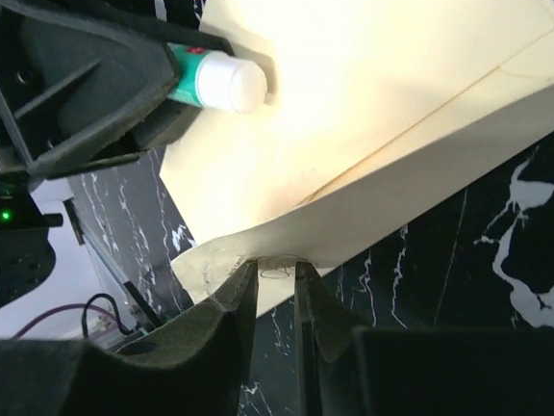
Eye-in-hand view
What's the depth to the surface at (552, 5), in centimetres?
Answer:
7.5 centimetres.
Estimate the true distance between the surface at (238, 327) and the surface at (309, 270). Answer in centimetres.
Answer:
3.0 centimetres.
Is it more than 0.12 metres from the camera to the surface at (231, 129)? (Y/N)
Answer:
Y.
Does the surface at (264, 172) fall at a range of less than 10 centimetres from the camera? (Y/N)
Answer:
N.
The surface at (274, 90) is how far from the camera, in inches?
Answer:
5.8 inches.
